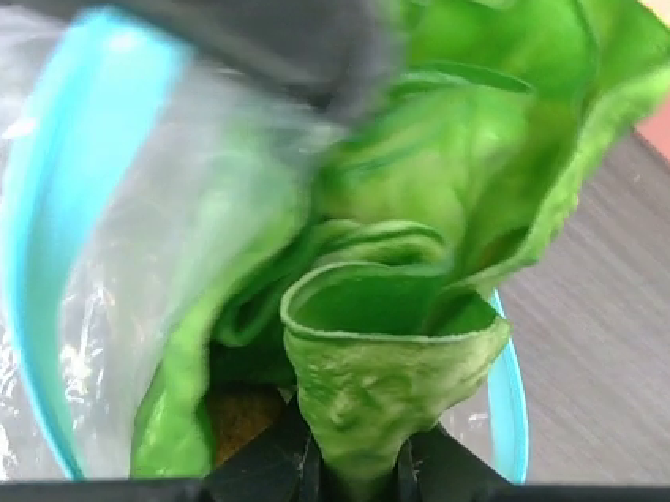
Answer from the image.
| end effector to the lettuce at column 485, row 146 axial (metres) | 0.023 |
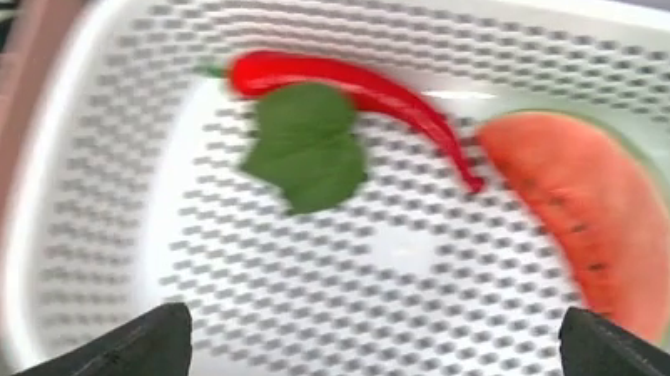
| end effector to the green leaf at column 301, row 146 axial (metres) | 0.196 |
